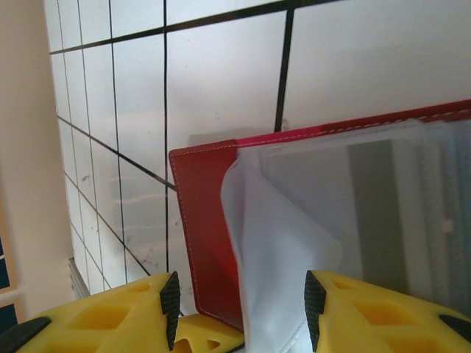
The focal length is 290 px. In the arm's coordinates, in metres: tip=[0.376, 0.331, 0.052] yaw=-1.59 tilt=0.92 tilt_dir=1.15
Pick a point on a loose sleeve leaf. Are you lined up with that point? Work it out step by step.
Loose sleeve leaf: pixel (280, 250)
Going straight down, the gripper lands at: (303, 260)
Gap right in the image ≈ -0.011 m
Gap up in the image ≈ 0.001 m
Image right, in the arm's axes = (cos(yaw), sin(yaw)) = (cos(-1.59), sin(-1.59)) = (-0.019, -1.000)
Image up, in the arm's axes = (-sin(yaw), cos(yaw)) = (1.000, -0.019)
Move = gap right * image right + gap up * image up = -0.011 * (-0.019, -1.000) + 0.001 * (1.000, -0.019) = (0.001, 0.011) m
Goal = tip + move = (0.376, 0.331) + (0.001, 0.011) = (0.377, 0.342) m
Distance to move = sqrt(0.001^2 + 0.011^2) = 0.011 m
Lined up (within 0.02 m)? 0.011 < 0.02, so yes
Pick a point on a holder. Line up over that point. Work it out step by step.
Holder: pixel (202, 220)
Going straight down, the gripper lands at: (303, 260)
Gap right in the image ≈ -0.067 m
Gap up in the image ≈ 0.003 m
Image right, in the arm's axes = (cos(yaw), sin(yaw)) = (cos(-1.59), sin(-1.59)) = (-0.019, -1.000)
Image up, in the arm's axes = (-sin(yaw), cos(yaw)) = (1.000, -0.019)
Move = gap right * image right + gap up * image up = -0.067 * (-0.019, -1.000) + 0.003 * (1.000, -0.019) = (0.004, 0.067) m
Goal = tip + move = (0.376, 0.331) + (0.004, 0.067) = (0.380, 0.398) m
Distance to move = sqrt(0.004^2 + 0.067^2) = 0.067 m
Already lined up (within 0.02 m)? 0.067 >= 0.02, so no
